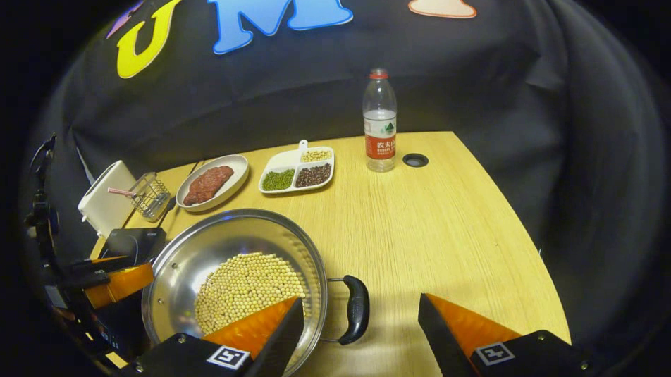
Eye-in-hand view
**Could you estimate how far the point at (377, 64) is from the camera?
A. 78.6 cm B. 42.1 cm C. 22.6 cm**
B

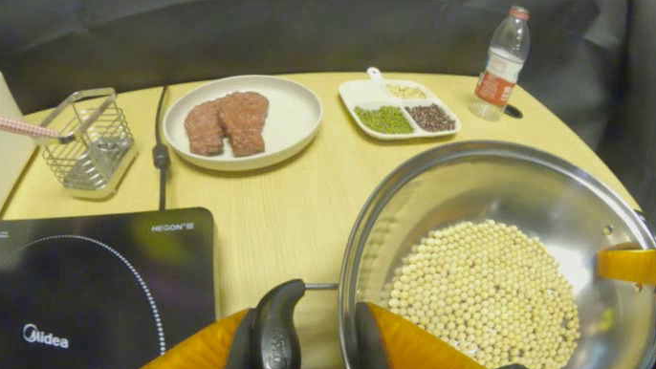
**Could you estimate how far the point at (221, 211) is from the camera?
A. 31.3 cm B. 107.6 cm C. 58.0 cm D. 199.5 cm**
A

